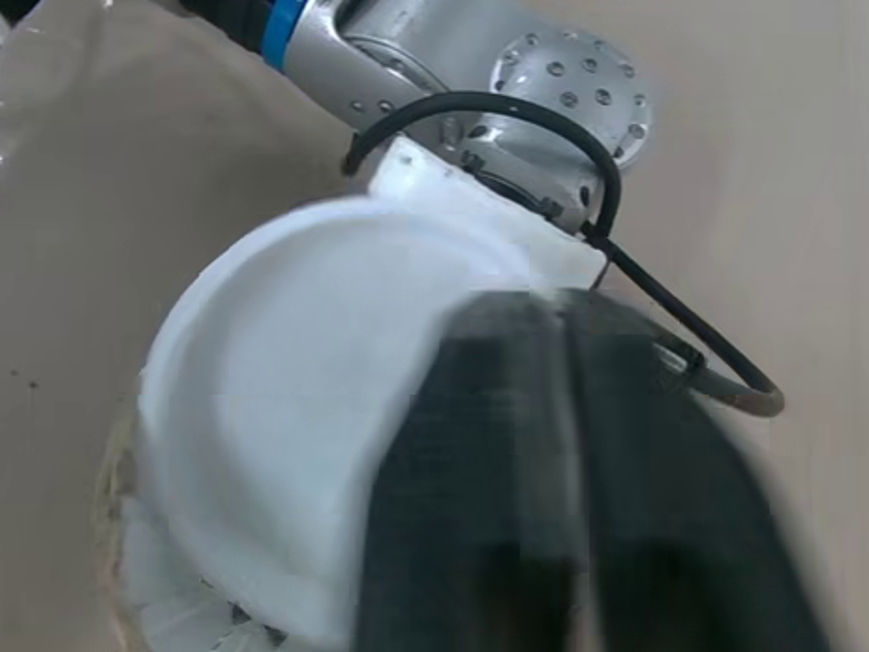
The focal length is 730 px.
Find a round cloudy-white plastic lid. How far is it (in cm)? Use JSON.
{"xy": [288, 365], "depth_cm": 10.1}
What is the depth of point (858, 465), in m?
0.29
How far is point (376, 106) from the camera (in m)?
0.22
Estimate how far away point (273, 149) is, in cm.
28.2
